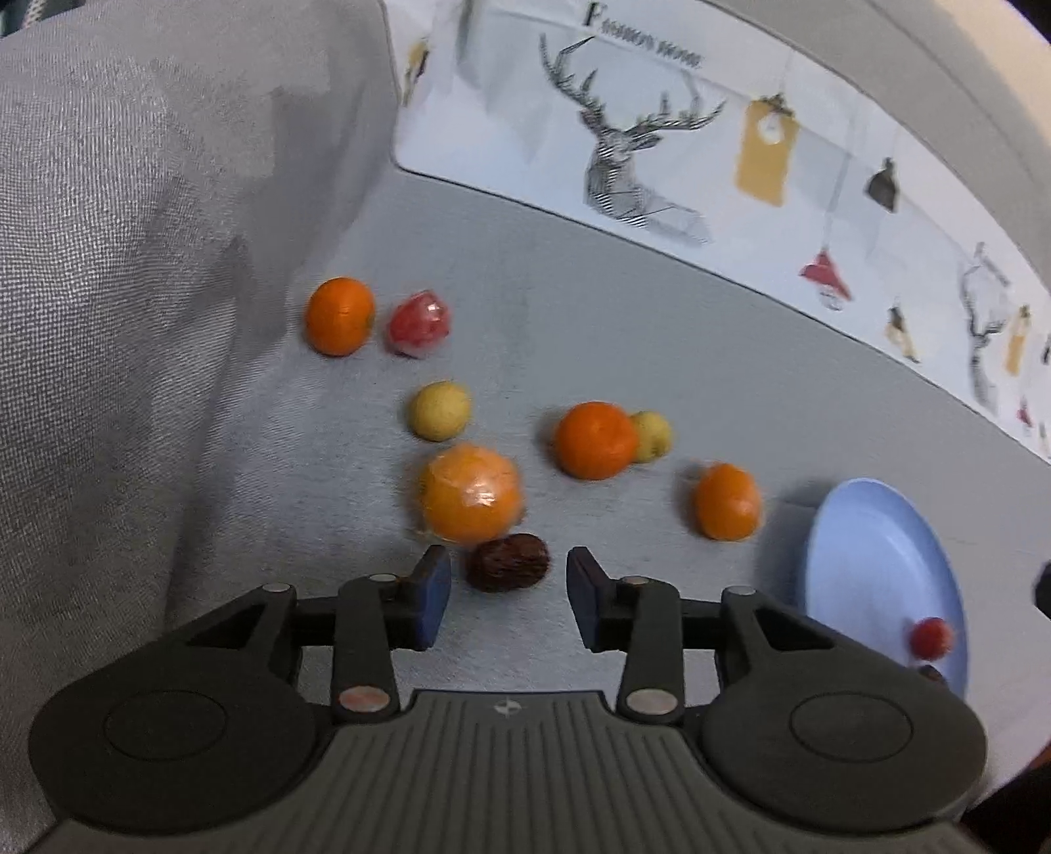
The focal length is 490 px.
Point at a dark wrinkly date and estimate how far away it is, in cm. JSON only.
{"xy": [516, 561], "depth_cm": 17.5}
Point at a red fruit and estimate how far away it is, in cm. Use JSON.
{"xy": [421, 321], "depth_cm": 22.4}
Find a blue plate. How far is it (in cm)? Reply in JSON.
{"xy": [877, 570], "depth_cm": 24.6}
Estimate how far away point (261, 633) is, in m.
0.07
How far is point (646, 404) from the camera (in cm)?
26.8
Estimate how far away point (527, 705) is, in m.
0.06
